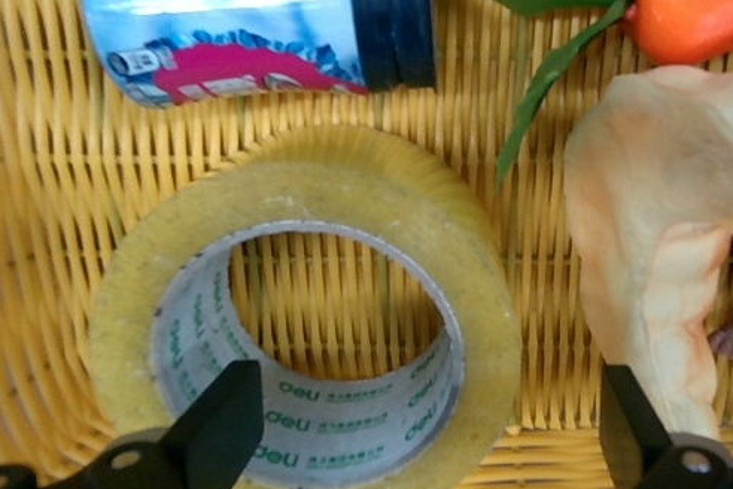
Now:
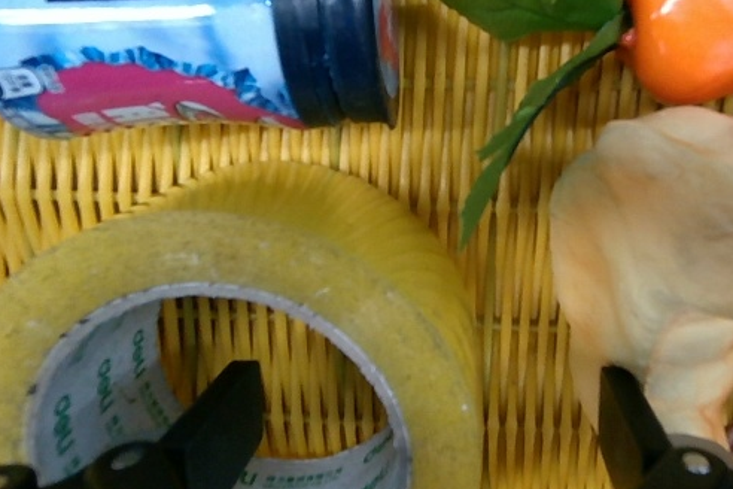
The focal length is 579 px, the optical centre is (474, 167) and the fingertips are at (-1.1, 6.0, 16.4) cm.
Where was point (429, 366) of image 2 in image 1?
[479, 282]
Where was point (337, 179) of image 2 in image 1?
[382, 138]
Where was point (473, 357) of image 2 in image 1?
[504, 282]
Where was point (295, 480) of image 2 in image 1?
[352, 396]
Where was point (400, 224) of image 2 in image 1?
[441, 173]
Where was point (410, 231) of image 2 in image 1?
[449, 179]
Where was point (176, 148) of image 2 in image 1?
[241, 116]
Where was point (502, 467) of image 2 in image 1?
[525, 381]
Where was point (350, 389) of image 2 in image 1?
[394, 320]
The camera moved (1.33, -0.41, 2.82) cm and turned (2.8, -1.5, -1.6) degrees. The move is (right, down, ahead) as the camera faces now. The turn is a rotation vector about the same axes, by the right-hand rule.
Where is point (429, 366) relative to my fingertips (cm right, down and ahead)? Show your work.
In image 1: (479, 282)
Lens distortion: small
With the camera's turn undone = (479, 282) rotated by (-2.8, 1.5, 1.6) degrees = (491, 312)
Shift in x = 491 - 429 = 62 px
Pixels from centre = 491 - 474 = 17 px
Depth = (focal length * move right - pixels from centre * move ahead) / shift = (579 * 1.33 - 17 * 2.82) / 62 = (770.07 - 47.94) / 62 = 722.13 / 62 = 11.6 cm
Right of the camera = (x - centre x) * depth / focal length = (429 - 474) * 11.6 / 579 = -0.9 cm
Down from the camera = (y - centre y) * depth / focal length = (366 - 167) * 11.6 / 579 = 4.0 cm
Offset = (right, down, depth) - fingertips = (-0.9, 4.0, 11.6) - (-1.1, 6.0, 16.4) = (0.2, -2.0, -4.8) cm
Would closing now pinch that exact spot? no
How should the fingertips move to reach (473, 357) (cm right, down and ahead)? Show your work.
In image 1: (504, 282)
Lens distortion: small
With the camera's turn undone = (504, 282) rotated by (-2.8, 1.5, 1.6) degrees = (516, 313)
Shift in y = 313 - 357 = -44 px
Pixels from centre = 313 - 167 = 146 px
Depth = (focal length * move down - pixels from centre * move ahead) / shift = (579 * (-0.41) - 146 * 2.82) / (-44) = (-237.39 - 411.72) / (-44) = -649.11 / (-44) = 14.8 cm
Right of the camera = (x - centre x) * depth / focal length = (473 - 474) * 14.8 / 579 = 0.0 cm
Down from the camera = (y - centre y) * depth / focal length = (357 - 167) * 14.8 / 579 = 4.9 cm
Offset = (right, down, depth) - fingertips = (0.0, 4.9, 14.8) - (-1.1, 6.0, 16.4) = (1.1, -1.1, -1.6) cm
Would closing now pinch that exact spot? maybe
